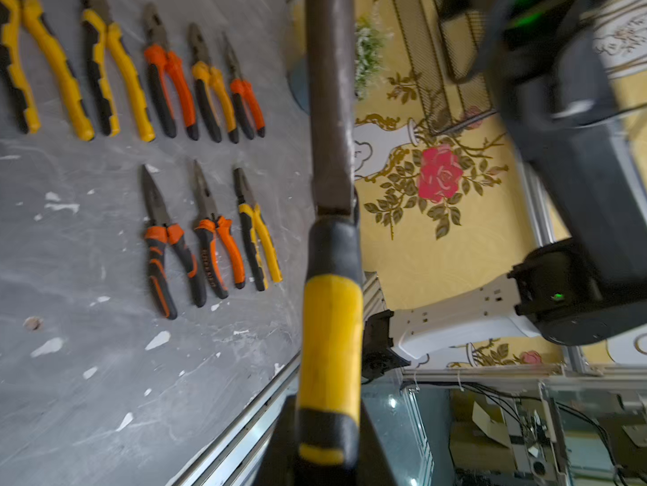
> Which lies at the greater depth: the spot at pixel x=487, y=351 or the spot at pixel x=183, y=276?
the spot at pixel x=487, y=351
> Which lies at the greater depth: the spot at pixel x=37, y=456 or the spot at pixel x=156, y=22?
the spot at pixel x=156, y=22
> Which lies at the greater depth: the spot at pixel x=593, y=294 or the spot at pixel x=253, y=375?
the spot at pixel x=253, y=375
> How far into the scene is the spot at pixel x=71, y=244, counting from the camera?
10.4 inches
